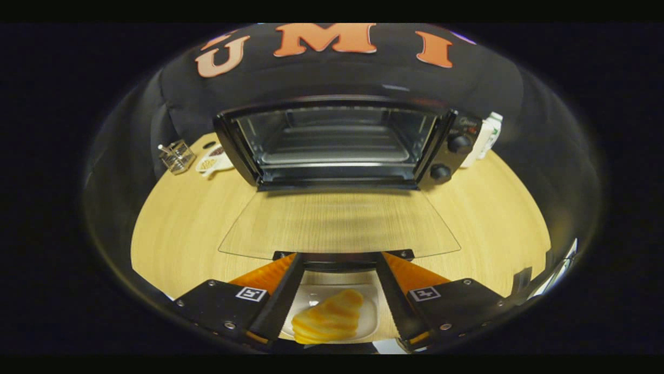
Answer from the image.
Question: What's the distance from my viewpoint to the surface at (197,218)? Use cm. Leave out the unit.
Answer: 29.5

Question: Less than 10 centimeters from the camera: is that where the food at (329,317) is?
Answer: No.

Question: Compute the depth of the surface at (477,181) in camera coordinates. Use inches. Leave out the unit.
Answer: 13.6

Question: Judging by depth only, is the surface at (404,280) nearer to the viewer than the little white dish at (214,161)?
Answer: Yes.

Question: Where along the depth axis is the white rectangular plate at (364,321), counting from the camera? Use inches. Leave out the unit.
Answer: 6.3

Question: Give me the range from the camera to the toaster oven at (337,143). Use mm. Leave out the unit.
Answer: 332

